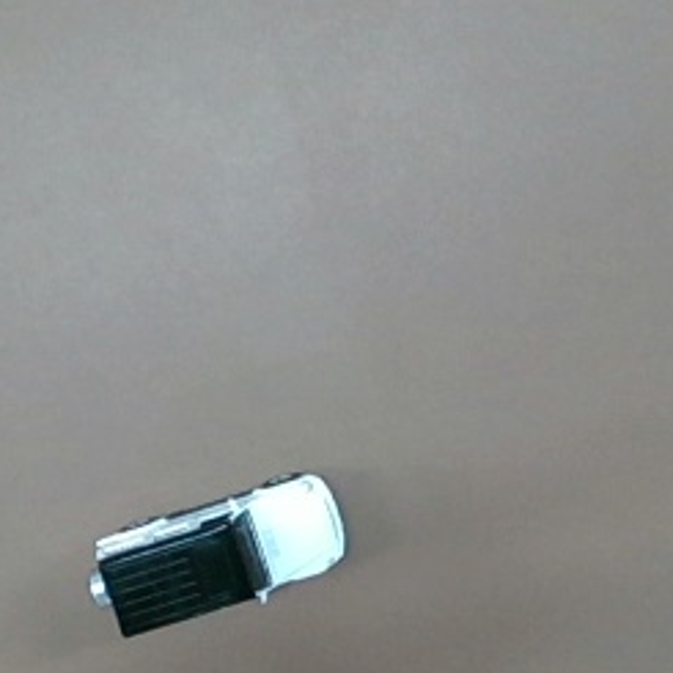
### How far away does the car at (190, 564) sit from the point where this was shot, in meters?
0.524

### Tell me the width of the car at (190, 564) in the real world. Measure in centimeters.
5.1

